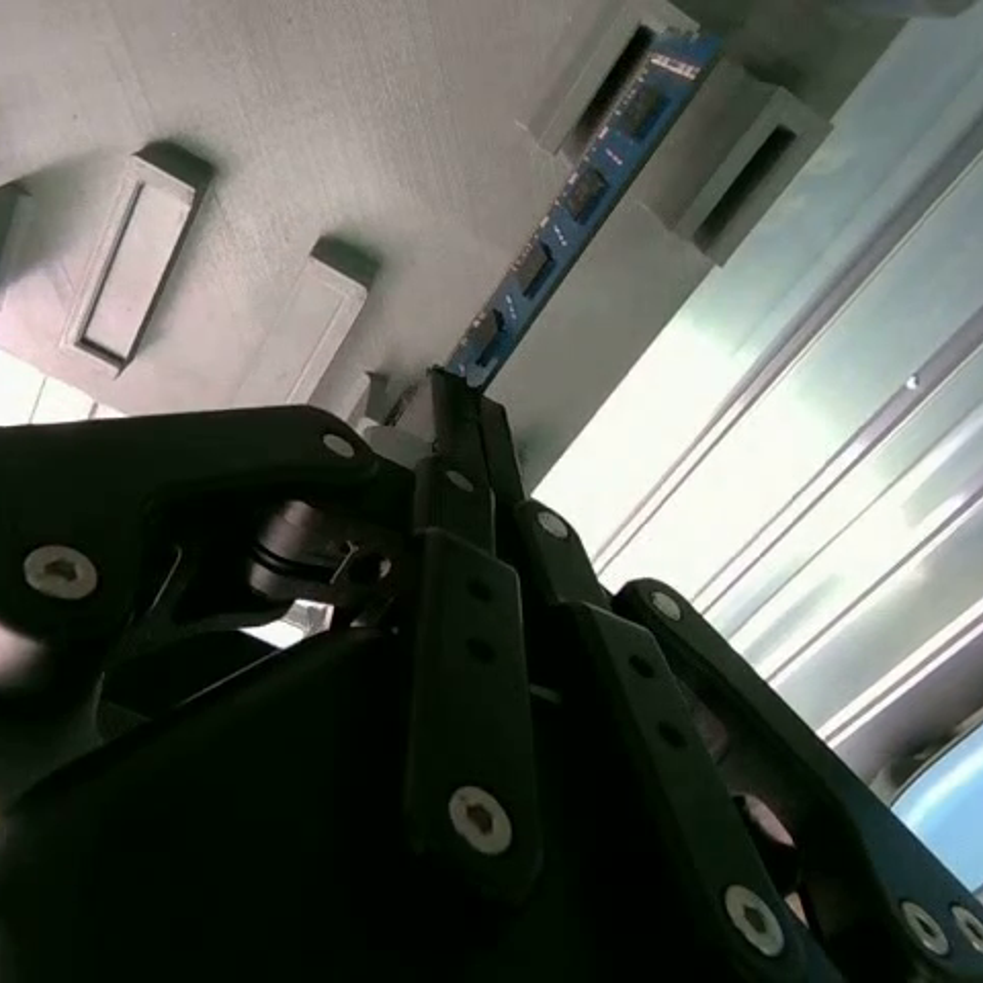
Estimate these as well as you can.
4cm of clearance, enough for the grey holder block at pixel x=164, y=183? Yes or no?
yes
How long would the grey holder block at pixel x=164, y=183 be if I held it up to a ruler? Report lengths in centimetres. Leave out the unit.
5.9
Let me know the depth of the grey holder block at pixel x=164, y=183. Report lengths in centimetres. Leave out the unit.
18.9
